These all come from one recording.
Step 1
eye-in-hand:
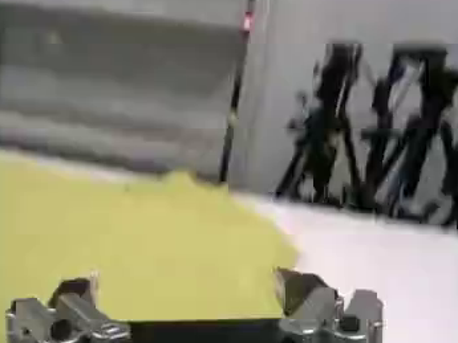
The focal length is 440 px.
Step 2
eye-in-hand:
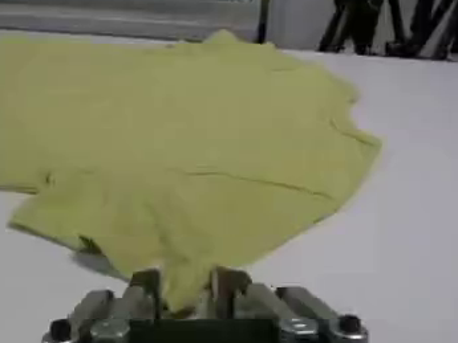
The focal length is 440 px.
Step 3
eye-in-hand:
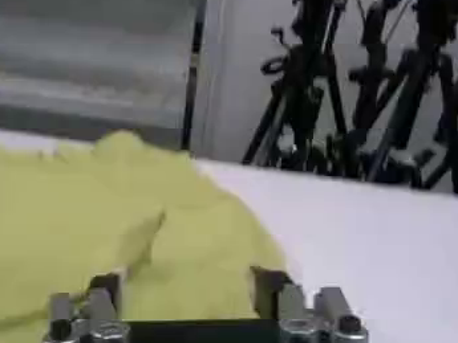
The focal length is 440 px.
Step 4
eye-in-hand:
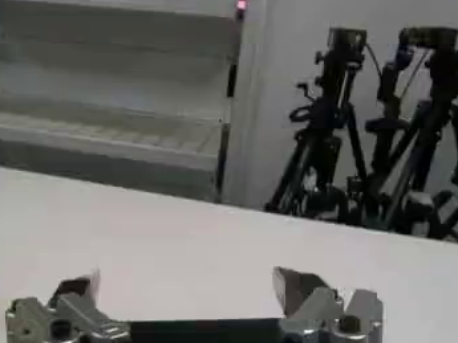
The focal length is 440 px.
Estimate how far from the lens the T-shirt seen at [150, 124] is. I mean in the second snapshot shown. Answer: Its depth is about 40.4 centimetres.
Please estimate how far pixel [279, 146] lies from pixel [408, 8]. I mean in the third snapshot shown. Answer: Just about 55.4 centimetres.
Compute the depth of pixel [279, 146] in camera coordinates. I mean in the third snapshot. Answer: Roughly 102.5 centimetres.
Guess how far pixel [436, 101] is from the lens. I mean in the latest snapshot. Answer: About 116.5 centimetres.
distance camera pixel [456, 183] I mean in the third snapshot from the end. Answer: About 34.9 centimetres from the camera.
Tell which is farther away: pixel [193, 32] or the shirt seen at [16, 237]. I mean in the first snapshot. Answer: Pixel [193, 32] is further.
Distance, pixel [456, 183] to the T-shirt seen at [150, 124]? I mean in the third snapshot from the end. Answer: Close to 25.4 centimetres.
